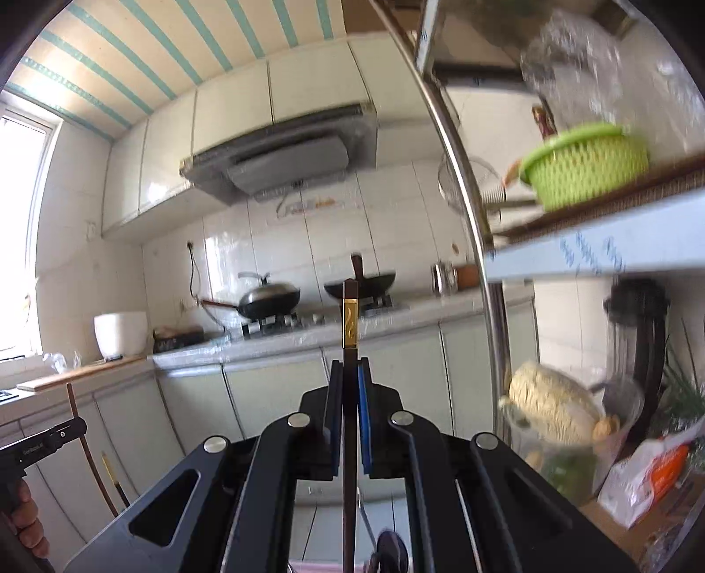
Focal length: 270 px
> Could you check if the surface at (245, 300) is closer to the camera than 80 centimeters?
no
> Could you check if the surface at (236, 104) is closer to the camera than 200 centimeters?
yes
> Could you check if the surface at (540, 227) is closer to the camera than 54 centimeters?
yes
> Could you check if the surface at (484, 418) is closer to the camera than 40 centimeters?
no
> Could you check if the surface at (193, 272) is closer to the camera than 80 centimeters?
no
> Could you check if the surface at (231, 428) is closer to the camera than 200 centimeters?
yes
